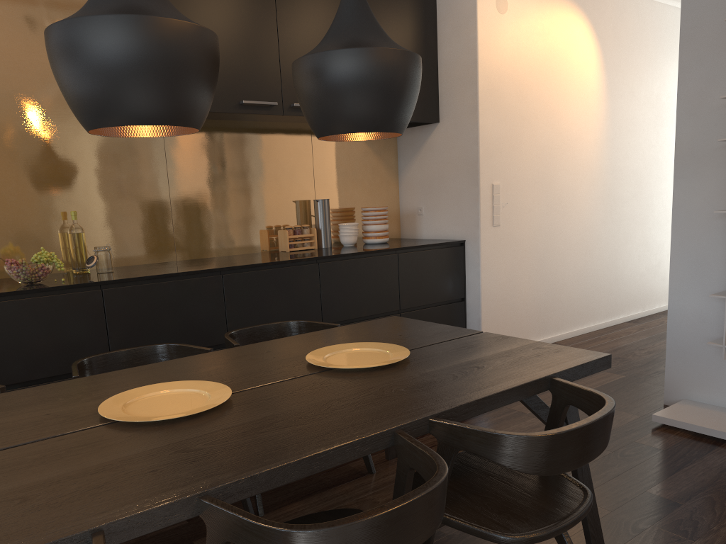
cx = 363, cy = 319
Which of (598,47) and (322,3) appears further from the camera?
(598,47)

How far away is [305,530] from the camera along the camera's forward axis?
41.7 inches

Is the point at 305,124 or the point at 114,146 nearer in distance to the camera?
the point at 114,146

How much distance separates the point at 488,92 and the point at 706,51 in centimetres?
148

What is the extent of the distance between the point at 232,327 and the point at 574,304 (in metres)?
3.02

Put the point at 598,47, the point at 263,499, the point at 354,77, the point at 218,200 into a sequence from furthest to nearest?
the point at 598,47 > the point at 218,200 > the point at 263,499 > the point at 354,77

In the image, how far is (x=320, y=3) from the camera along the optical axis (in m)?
3.82

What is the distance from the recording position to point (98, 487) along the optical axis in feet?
4.07

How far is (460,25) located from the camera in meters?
4.25

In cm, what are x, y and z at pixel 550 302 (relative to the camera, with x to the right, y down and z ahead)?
(149, -14, 499)

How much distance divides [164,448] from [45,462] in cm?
25

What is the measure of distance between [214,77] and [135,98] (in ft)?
0.74

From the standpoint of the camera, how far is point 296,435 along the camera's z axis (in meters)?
1.46

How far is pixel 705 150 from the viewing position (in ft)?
10.3

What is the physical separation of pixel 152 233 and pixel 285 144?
1126 mm

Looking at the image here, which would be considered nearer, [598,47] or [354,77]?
[354,77]

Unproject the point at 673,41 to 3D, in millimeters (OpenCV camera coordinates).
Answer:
(2791, -2501, 5642)

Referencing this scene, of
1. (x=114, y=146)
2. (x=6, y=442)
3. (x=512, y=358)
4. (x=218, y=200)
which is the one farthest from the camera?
(x=218, y=200)

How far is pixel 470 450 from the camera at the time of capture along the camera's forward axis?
58.9 inches

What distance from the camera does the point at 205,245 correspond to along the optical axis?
13.3 feet

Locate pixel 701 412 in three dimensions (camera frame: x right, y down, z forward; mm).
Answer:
(1729, 478, 3202)

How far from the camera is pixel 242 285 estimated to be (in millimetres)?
3479

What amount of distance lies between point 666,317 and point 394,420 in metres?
5.07
